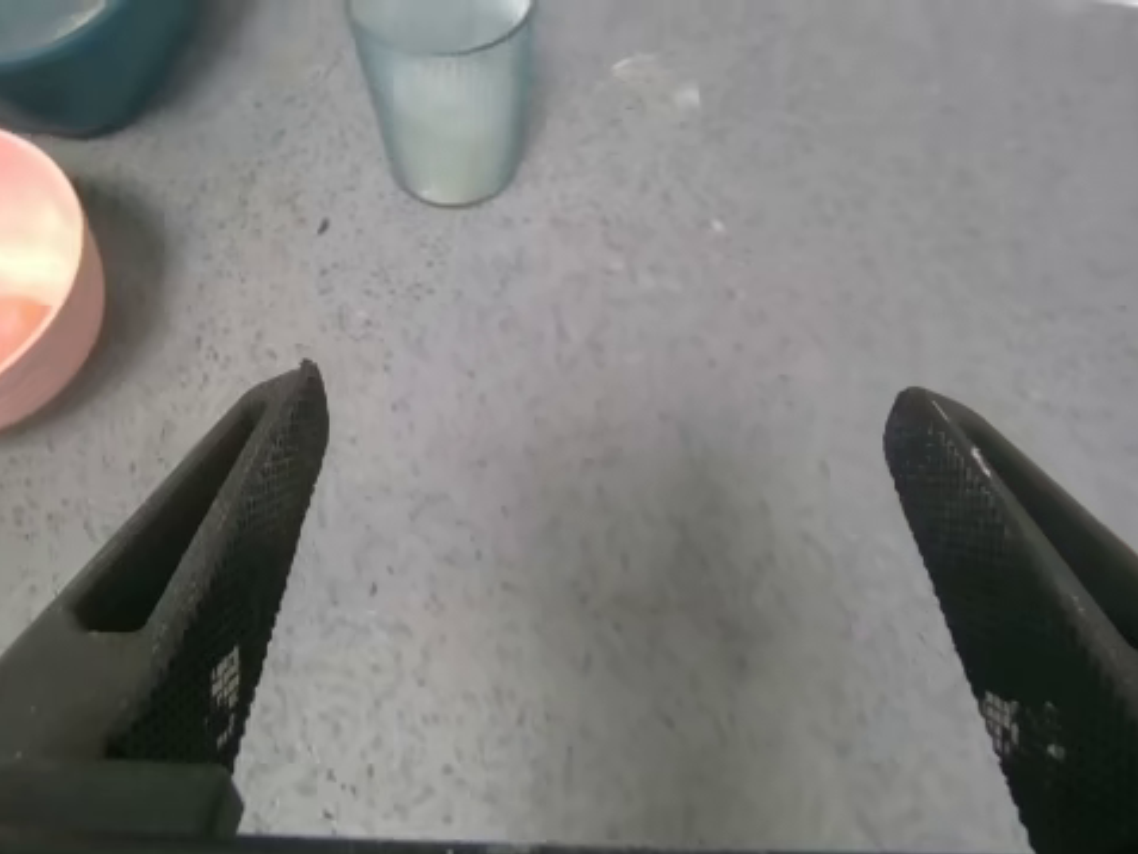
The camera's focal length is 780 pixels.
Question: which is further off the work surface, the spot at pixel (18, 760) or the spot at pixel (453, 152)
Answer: spot at pixel (18, 760)

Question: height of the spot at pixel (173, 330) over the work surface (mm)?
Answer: 0

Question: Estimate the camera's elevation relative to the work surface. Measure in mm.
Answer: 342

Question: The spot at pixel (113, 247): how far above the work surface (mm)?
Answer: 0

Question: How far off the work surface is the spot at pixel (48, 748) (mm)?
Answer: 271

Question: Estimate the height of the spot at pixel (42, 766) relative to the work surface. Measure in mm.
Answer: 272

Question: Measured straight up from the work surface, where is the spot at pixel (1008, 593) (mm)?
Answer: 253

